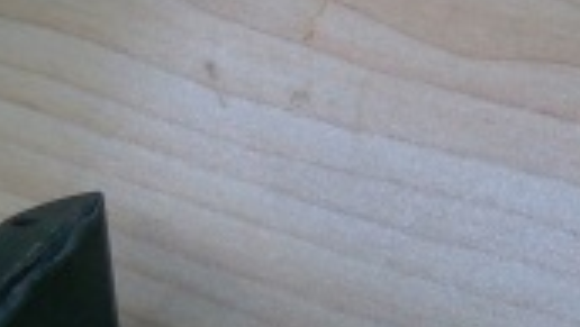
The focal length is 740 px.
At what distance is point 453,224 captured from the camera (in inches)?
4.20

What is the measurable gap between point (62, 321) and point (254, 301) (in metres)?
0.034

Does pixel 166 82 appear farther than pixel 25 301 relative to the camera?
Yes

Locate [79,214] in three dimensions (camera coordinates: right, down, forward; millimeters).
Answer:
(-23, 5, 82)

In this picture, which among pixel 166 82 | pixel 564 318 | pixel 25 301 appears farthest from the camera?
pixel 166 82

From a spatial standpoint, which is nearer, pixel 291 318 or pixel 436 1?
pixel 291 318

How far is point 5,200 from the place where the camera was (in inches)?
4.52

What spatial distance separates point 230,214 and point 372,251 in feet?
0.072

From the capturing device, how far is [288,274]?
0.345 feet

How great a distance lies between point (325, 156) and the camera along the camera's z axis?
0.114m

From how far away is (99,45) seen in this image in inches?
5.06

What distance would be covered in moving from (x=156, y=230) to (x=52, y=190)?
1.8 cm

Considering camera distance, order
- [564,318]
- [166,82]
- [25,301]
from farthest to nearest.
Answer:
[166,82] > [564,318] > [25,301]

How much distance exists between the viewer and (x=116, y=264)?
4.26 inches

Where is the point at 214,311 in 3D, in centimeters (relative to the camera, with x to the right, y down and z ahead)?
(-1.0, 2.1, 10.3)

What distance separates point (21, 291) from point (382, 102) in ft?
0.219

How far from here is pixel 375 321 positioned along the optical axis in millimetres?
101

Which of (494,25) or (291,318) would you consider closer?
(291,318)

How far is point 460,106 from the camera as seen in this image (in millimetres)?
117

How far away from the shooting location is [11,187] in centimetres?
11.6

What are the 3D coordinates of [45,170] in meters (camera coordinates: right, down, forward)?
(-0.037, 0.001, 0.117)

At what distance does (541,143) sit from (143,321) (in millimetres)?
65

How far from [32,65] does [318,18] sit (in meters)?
0.049
